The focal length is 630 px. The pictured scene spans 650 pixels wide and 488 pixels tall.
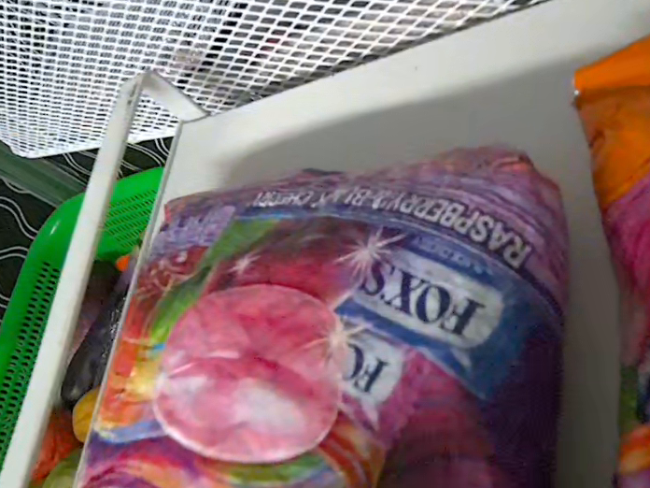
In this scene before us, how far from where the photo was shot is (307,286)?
0.102 meters

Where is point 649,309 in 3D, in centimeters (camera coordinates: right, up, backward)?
(4.9, -0.9, -8.9)

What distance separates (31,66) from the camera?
27.3 centimetres

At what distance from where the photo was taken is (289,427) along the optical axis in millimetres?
93

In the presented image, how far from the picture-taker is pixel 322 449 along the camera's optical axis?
90mm

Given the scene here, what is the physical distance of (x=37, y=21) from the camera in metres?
0.243

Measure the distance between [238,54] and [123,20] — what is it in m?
0.040

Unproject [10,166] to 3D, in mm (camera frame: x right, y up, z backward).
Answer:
(-353, 83, -771)

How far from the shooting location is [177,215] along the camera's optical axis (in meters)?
0.132

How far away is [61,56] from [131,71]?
2.9 cm

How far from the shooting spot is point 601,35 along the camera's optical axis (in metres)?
0.145

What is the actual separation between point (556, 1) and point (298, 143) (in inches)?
3.35

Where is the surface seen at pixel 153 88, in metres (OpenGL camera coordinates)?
(-0.057, 0.050, -0.223)

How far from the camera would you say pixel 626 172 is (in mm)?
101

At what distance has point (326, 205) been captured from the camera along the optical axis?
111 mm

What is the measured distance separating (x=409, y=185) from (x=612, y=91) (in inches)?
1.74
